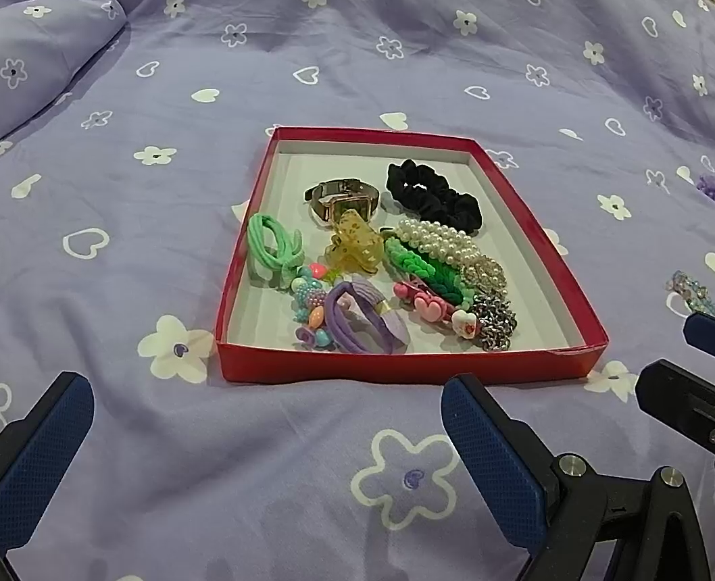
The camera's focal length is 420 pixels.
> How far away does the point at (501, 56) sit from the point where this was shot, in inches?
22.1 inches, roughly.
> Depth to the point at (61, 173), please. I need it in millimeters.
About 328 millimeters from the camera.
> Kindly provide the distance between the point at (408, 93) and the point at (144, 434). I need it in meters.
Roughly 0.510 meters.
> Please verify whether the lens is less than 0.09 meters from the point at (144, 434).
nope
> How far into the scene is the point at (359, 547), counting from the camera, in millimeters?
136 millimeters.
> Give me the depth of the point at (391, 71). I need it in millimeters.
That's 532 millimeters.
